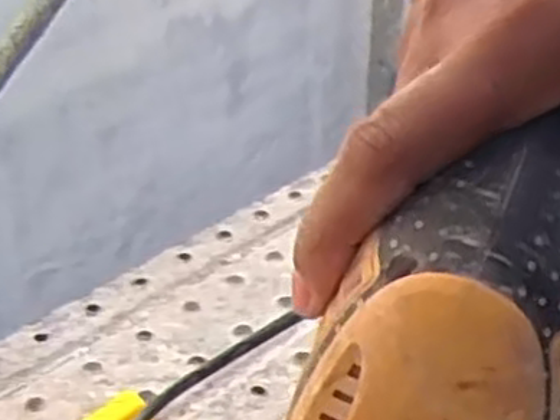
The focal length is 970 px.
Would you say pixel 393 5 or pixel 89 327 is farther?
pixel 393 5

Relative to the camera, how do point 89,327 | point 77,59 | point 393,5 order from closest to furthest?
point 89,327
point 77,59
point 393,5

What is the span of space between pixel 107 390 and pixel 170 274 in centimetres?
15.8

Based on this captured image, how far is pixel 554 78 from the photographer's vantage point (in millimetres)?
222

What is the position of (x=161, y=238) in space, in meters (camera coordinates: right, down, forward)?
(-0.147, 0.036, 1.208)

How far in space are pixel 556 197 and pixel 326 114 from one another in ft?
4.134

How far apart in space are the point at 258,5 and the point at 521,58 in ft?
3.396

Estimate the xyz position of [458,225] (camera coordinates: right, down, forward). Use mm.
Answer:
(38, 3, 209)

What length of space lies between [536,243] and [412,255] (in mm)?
26

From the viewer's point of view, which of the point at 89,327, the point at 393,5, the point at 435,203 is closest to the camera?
the point at 435,203

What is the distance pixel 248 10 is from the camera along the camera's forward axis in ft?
4.002

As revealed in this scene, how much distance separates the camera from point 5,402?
2.016ft

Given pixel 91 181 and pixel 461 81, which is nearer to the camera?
pixel 461 81

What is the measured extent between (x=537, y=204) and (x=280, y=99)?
1.150 meters

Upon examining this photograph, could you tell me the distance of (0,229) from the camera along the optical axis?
0.995 m

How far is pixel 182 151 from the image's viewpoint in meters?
1.208

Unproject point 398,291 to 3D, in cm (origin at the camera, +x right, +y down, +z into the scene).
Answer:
(2.4, 1.7, 19.7)

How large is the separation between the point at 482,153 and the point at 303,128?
122.6cm

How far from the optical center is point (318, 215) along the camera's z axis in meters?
0.227

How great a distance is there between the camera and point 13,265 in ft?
3.374

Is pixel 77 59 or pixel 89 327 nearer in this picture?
pixel 89 327

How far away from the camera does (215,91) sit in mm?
1207

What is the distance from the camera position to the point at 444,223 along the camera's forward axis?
0.210 meters
